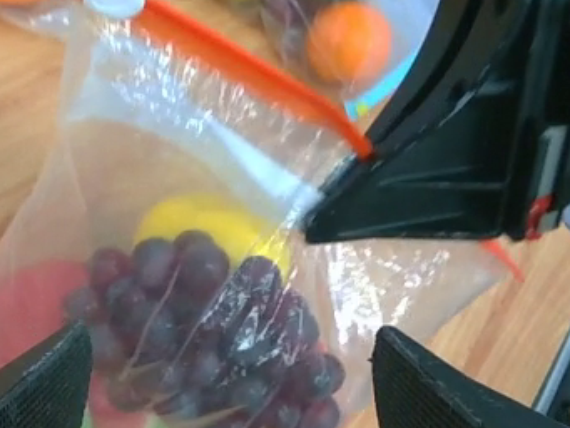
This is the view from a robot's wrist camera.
distance from camera to point (x=0, y=388)	101 millimetres
camera-to-point (x=514, y=330) distance	609 millimetres
depth at point (x=380, y=295)	294 millimetres
depth separation point (x=111, y=71) to point (x=514, y=209)	81 millimetres
true distance point (x=0, y=388) to point (x=119, y=179)	140 millimetres
point (x=316, y=371) observed depth	283 millimetres
point (x=119, y=179) distance to camera	234 millimetres
